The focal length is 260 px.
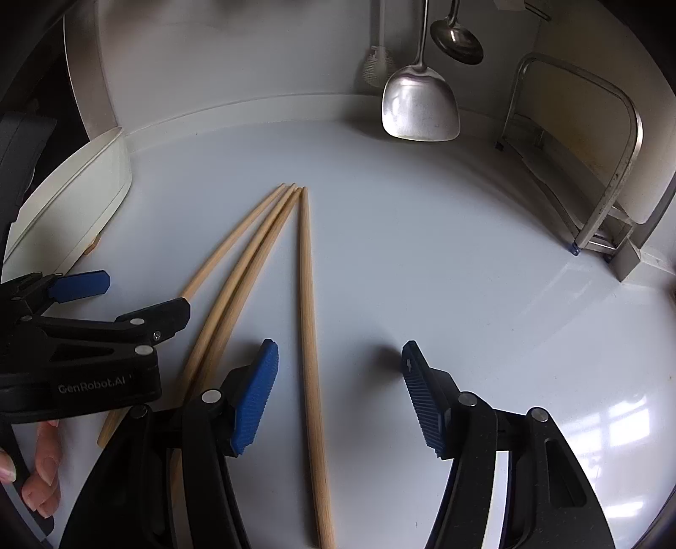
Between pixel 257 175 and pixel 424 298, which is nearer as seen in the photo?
pixel 424 298

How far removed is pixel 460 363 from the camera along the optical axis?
12.0cm

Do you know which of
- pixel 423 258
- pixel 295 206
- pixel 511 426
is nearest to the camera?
pixel 511 426

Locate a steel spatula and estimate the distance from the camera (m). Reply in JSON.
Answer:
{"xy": [420, 105], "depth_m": 0.225}

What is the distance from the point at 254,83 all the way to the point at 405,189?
286 mm

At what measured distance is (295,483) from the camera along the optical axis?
0.088 meters

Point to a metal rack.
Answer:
(591, 168)

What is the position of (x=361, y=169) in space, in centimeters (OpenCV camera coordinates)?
(2.1, -11.0, 22.6)

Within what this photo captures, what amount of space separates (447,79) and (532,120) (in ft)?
0.439

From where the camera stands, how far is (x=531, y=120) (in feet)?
0.755

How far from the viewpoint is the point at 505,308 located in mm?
139

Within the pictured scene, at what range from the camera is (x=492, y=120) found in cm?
27.4

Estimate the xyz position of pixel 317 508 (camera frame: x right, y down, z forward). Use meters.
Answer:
(-0.009, 0.094, 0.080)

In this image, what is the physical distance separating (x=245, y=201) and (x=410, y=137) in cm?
19.6

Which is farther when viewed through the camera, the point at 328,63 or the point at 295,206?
the point at 328,63

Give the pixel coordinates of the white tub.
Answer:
(75, 198)

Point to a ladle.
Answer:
(459, 39)

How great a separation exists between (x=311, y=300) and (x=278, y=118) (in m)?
0.317

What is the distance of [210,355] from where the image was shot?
0.119 meters

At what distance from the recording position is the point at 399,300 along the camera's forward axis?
143mm

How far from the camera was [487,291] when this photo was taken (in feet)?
0.480
